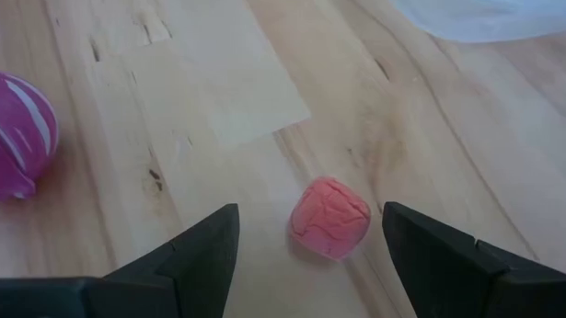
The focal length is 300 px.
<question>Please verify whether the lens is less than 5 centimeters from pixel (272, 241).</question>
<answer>No</answer>
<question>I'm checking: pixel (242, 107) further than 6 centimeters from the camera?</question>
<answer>Yes</answer>
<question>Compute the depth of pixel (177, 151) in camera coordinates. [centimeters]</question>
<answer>13.0 centimeters or so.</answer>
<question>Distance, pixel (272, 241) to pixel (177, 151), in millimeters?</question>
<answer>56 millimeters</answer>
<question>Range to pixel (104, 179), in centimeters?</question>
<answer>Approximately 12.4 centimeters.</answer>
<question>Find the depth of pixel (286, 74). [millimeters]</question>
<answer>Approximately 147 millimeters.</answer>
